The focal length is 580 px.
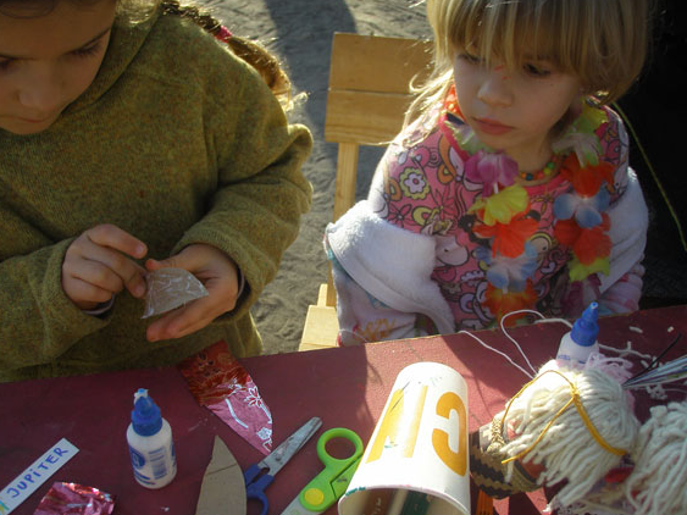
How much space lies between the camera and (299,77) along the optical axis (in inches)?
133

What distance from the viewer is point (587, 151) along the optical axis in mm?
1221

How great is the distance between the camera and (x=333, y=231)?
4.21ft

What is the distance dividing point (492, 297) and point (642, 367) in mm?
367

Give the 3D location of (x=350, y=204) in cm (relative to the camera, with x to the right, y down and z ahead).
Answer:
(2, -15, 160)

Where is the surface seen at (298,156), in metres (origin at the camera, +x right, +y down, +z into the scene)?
(-0.09, -0.20, 1.16)

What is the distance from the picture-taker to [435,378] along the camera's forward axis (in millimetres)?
777

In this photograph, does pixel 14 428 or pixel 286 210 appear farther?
pixel 286 210

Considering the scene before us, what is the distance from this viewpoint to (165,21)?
102 centimetres

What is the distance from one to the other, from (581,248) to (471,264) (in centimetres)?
23

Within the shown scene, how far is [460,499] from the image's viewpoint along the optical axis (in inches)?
24.8

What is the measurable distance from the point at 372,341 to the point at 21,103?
802 millimetres

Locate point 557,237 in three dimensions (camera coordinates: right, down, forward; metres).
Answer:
(0.46, -0.04, 1.27)

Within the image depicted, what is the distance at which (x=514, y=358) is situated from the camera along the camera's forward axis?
968 millimetres

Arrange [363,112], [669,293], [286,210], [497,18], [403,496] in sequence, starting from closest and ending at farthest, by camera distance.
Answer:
1. [403,496]
2. [497,18]
3. [286,210]
4. [363,112]
5. [669,293]

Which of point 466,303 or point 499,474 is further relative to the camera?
point 466,303

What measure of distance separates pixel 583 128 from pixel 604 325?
0.44m

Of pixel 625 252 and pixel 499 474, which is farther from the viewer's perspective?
pixel 625 252

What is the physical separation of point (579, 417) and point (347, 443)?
1.09 ft

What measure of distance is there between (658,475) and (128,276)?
0.71 m

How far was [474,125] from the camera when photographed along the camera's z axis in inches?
43.6

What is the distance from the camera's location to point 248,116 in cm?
108

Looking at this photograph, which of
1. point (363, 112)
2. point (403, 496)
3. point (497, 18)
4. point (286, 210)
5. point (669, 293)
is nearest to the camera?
point (403, 496)
